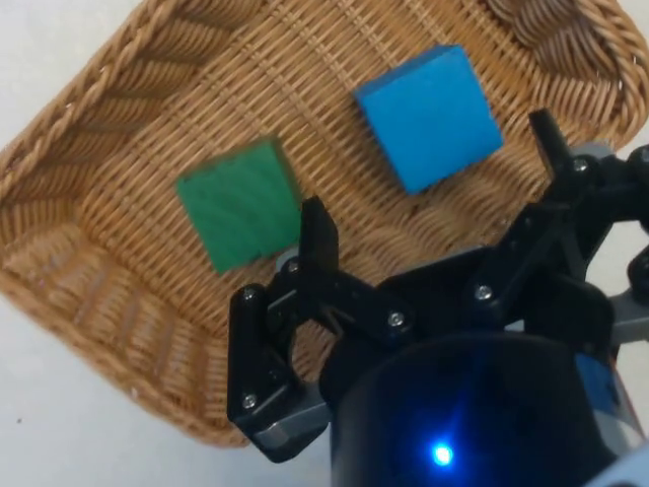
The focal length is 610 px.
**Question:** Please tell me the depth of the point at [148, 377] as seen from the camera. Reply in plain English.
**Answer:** The point at [148, 377] sits about 325 mm away.

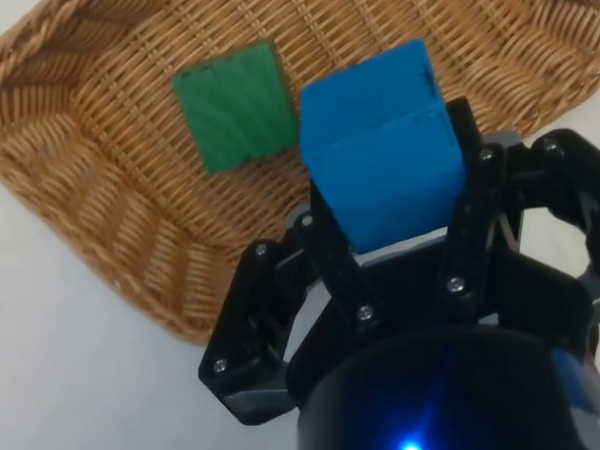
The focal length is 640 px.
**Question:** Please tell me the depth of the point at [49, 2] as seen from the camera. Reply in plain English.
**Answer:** The point at [49, 2] sits about 294 mm away.

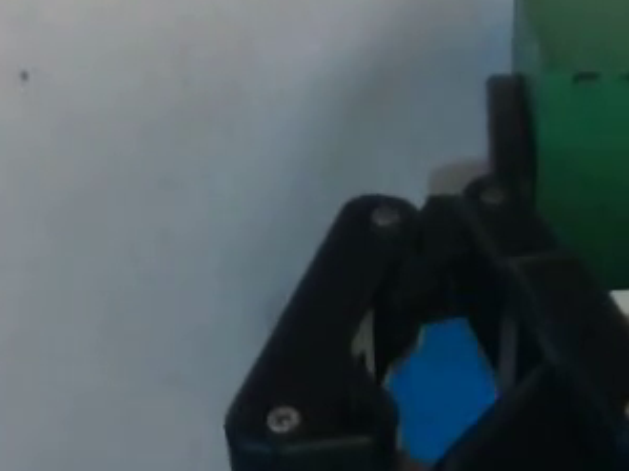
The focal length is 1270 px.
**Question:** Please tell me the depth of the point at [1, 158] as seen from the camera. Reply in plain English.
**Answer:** The point at [1, 158] sits about 383 mm away.

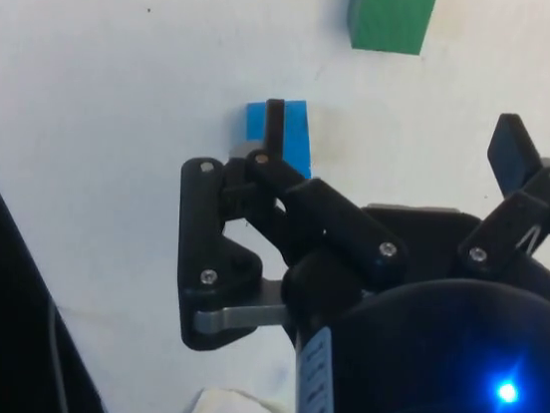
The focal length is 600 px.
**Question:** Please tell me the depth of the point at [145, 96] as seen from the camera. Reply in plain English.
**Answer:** The point at [145, 96] sits about 504 mm away.

